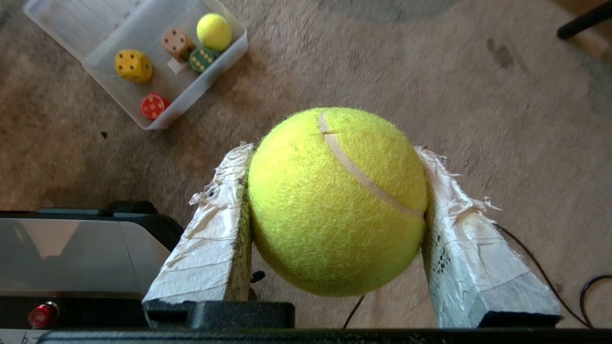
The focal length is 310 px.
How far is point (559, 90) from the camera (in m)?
0.664
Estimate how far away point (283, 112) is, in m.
0.646
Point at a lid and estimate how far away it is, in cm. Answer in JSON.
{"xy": [79, 22], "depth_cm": 64.6}
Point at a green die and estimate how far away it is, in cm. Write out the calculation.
Pixel: (202, 58)
Edge pixels: (192, 67), (209, 50)
Size in the image = sqrt((209 - 192)^2 + (67 - 50)^2) = 24 px
True size ≈ 4.7 cm
Depth = focal length * true size / size in the image = 310 * 4.7 / 24 = 60.7 cm
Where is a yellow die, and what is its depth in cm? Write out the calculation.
Pixel: (132, 62)
Edge pixels: (129, 80), (138, 51)
Size in the image = sqrt((138 - 129)^2 + (80 - 51)^2) = 30 px
True size ≈ 5.9 cm
Depth = focal length * true size / size in the image = 310 * 5.9 / 30 = 61.0 cm
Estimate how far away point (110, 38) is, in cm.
64.3
